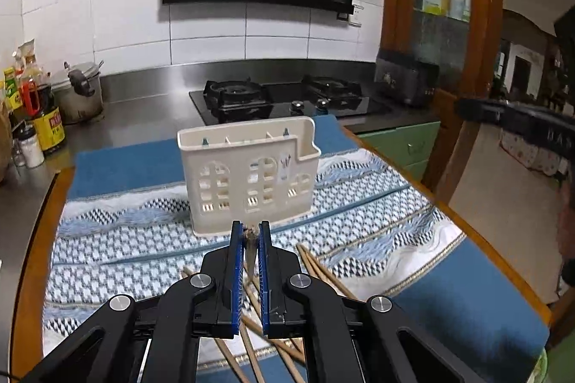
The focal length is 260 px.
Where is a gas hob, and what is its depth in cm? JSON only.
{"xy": [283, 98], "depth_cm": 100.4}
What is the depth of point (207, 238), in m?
0.364
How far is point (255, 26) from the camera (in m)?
1.049
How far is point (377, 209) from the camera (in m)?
0.421
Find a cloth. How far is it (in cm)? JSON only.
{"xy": [376, 210], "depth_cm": 41.6}
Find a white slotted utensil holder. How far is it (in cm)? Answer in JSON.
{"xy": [251, 174], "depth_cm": 33.6}
